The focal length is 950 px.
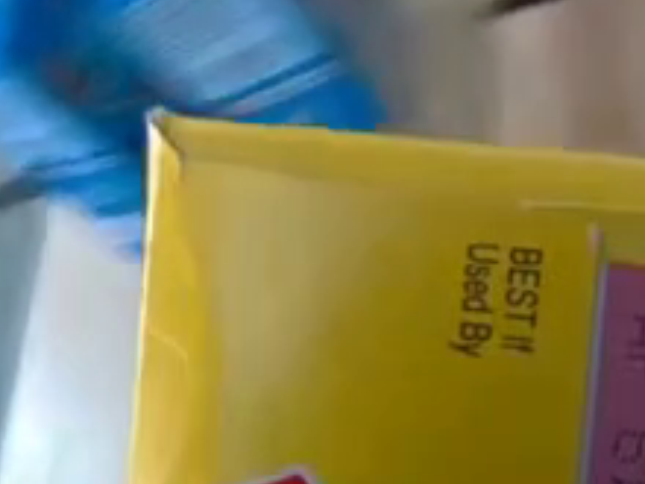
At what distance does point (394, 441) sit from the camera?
0.063 meters

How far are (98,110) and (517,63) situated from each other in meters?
0.287

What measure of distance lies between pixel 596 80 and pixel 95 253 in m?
0.259

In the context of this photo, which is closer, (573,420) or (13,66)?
(573,420)

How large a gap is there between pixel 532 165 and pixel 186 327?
0.026 m

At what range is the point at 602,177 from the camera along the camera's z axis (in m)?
0.065

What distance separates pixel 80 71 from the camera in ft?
0.921

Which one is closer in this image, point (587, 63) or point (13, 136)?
point (13, 136)

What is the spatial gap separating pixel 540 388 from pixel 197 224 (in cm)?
2.6

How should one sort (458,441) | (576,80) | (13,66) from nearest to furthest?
1. (458,441)
2. (13,66)
3. (576,80)

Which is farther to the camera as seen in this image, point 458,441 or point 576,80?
point 576,80

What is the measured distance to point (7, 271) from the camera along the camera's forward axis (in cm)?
200.7

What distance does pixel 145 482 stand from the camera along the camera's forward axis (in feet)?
0.213

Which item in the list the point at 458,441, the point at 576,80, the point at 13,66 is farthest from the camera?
the point at 576,80

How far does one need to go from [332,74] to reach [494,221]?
209 millimetres

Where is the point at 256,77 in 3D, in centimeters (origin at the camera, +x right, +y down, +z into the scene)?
(-1.8, -4.3, 26.1)

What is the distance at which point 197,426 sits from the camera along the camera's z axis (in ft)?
0.210

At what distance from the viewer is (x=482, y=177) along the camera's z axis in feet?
0.211

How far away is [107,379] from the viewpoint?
35.6 cm

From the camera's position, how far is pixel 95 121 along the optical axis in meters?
0.284

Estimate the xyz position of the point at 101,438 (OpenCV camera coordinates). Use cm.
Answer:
(-8.2, 7.3, 34.3)

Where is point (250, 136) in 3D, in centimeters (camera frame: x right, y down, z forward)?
(-0.5, -0.7, 6.6)
